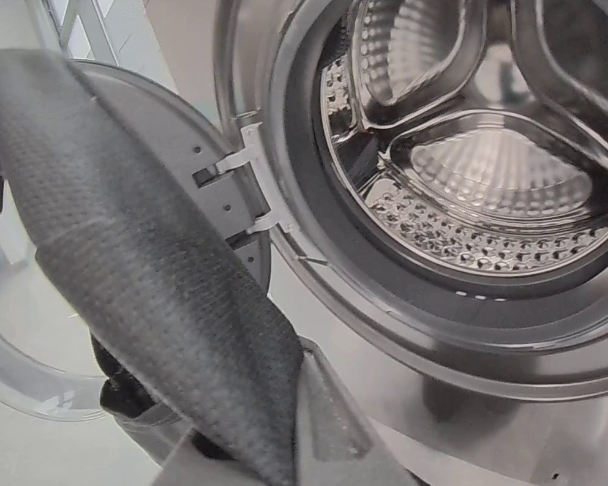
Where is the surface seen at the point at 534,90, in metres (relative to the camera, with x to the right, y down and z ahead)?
(0.304, -0.179, 0.330)

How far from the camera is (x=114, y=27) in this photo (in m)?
1.772

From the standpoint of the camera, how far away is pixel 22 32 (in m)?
2.242

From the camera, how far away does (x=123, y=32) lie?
171.9 centimetres

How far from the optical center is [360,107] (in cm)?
52.9

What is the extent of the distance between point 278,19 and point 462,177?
40.5cm

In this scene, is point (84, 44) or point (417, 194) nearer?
point (417, 194)

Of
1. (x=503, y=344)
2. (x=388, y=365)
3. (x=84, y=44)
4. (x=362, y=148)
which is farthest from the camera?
(x=84, y=44)

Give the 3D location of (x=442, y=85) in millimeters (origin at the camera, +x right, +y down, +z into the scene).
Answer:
(209, -219, 408)

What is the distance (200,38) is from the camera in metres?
0.258

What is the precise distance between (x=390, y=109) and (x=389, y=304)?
0.340 metres

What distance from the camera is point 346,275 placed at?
13.38 inches

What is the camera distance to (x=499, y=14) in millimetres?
294

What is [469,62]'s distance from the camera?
355 mm

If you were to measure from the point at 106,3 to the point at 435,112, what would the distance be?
8.479 feet

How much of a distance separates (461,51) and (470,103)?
0.076 m

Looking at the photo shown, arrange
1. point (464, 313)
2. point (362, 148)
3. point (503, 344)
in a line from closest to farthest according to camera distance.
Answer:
point (503, 344), point (464, 313), point (362, 148)

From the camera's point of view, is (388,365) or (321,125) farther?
(388,365)

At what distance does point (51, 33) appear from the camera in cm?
238.8

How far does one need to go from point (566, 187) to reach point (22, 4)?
4798mm

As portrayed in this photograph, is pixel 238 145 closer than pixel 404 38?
Yes

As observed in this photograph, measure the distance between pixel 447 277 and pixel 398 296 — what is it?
6.2cm

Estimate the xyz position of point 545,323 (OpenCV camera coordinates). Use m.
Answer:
(0.184, 0.070, 0.216)
